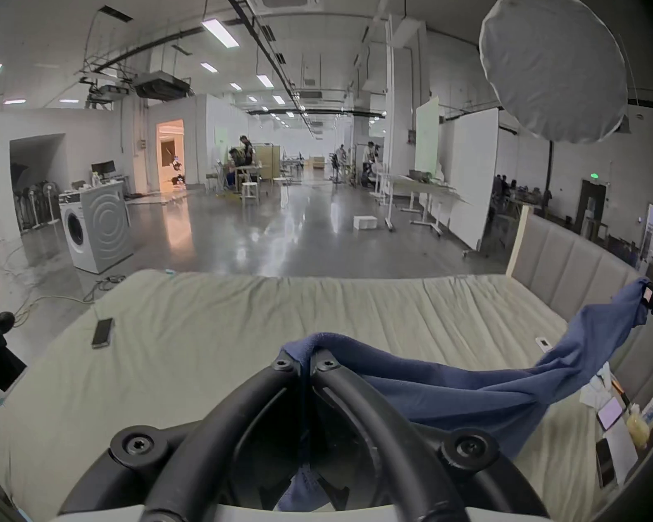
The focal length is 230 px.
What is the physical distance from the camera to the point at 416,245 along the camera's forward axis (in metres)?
2.828

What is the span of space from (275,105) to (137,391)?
813.9cm

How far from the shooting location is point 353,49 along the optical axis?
16.300ft

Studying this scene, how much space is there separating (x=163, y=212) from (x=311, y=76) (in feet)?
21.132

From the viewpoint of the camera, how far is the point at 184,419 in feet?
1.229

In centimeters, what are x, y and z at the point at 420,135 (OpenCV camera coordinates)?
(182.1, -230.8, 379.9)

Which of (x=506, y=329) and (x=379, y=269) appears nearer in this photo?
(x=506, y=329)

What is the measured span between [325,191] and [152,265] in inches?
189.19

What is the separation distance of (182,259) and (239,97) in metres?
6.856

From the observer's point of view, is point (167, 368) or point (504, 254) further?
point (504, 254)

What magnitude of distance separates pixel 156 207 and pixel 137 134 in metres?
3.100

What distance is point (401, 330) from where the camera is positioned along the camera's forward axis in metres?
0.723

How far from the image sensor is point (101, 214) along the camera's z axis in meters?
1.523

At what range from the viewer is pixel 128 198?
503.3 centimetres

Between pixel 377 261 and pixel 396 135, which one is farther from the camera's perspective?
pixel 396 135

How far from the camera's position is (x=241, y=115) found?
6.563 meters

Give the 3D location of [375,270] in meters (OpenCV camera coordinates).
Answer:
(0.462, 0.089, 2.177)

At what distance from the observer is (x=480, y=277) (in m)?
1.052

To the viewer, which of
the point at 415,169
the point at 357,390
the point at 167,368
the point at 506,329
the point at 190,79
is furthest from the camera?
the point at 190,79

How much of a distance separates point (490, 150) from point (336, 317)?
2718 millimetres

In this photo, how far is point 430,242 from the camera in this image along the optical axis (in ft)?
9.898

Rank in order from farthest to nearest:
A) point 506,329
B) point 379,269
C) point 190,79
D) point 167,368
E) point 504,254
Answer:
point 190,79 > point 504,254 > point 379,269 > point 506,329 > point 167,368

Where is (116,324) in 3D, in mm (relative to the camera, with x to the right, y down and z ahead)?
(-718, 237, 578)
